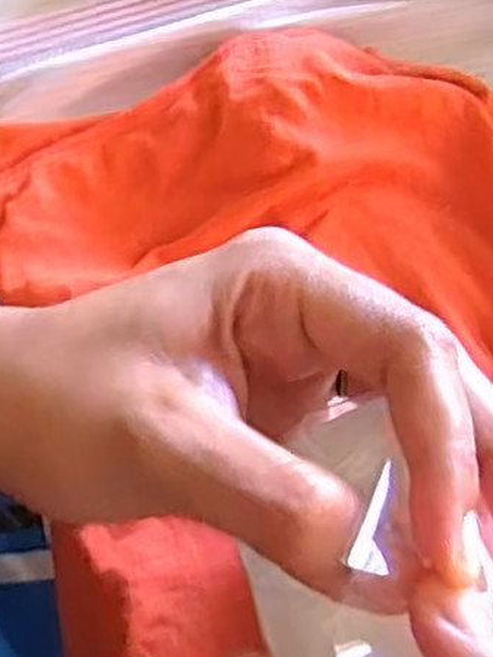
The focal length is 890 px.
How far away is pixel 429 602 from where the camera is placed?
6.46 inches

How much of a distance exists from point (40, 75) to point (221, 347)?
0.508 feet

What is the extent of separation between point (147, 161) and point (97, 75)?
3.7cm

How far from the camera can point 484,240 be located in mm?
297

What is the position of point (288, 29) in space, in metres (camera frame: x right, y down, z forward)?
(0.015, -0.106, 0.305)

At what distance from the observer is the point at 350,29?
1.021ft

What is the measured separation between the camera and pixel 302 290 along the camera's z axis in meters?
0.192

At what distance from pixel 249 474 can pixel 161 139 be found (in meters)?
0.161

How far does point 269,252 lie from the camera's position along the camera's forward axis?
199 millimetres

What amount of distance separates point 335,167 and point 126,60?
8.4 cm

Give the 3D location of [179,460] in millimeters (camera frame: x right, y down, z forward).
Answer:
(-13, 24, 176)

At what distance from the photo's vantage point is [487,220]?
297mm

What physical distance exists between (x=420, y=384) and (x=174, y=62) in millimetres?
183

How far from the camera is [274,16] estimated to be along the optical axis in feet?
1.013

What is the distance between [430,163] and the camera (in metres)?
0.301

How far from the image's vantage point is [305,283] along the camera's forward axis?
0.193m

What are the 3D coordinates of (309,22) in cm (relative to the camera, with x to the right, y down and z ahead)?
(2.2, -11.0, 30.9)

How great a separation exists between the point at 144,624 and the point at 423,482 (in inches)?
5.19
